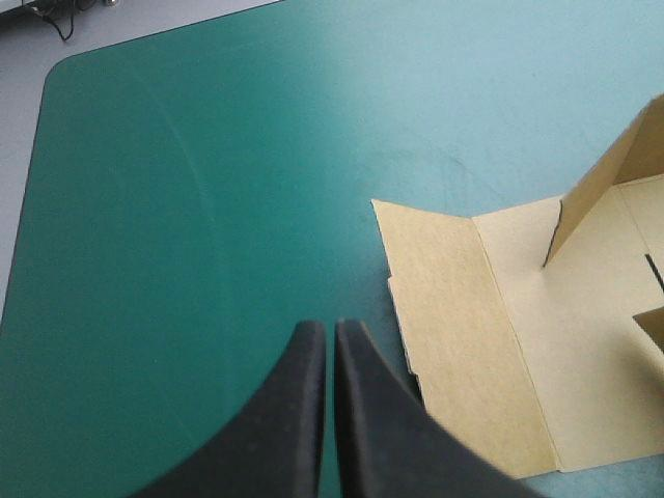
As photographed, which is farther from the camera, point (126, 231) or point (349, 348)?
point (126, 231)

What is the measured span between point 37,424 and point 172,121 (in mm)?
255

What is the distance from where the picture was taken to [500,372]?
297 mm

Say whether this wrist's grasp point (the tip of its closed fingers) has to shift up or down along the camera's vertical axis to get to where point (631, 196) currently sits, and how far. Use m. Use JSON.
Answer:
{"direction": "up", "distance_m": 0.049}

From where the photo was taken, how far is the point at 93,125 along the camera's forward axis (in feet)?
1.53

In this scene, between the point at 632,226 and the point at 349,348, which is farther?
the point at 632,226

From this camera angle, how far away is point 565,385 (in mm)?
290

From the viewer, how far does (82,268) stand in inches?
15.92

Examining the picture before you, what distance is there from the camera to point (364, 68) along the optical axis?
0.44 m

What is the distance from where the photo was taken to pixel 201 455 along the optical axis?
0.222 feet

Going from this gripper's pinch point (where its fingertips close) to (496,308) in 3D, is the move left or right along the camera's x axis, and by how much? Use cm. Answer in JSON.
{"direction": "right", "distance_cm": 10.1}

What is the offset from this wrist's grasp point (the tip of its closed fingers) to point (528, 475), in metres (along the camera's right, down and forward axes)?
(0.105, 0.103, 0.155)

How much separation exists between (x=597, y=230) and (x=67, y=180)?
1.356ft

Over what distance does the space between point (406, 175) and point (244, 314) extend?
0.518 ft

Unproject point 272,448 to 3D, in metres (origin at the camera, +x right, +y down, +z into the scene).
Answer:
(-0.007, 0.030, 0.069)

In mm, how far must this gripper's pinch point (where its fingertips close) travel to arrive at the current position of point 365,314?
230

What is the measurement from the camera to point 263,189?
1.330ft

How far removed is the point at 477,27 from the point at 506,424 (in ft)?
1.04

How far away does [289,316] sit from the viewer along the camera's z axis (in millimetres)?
355

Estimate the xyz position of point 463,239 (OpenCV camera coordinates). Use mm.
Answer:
(89, 10, 338)

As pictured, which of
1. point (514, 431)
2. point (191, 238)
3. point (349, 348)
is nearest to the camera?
point (349, 348)

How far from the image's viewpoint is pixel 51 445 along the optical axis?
34.7 centimetres

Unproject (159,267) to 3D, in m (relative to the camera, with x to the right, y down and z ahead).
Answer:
(-0.128, 0.033, 0.392)

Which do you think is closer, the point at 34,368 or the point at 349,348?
the point at 349,348

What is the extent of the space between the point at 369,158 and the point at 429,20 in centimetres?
14.6

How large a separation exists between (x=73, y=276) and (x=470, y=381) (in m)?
0.30

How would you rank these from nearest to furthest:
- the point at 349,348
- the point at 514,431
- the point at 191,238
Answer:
the point at 349,348 → the point at 514,431 → the point at 191,238
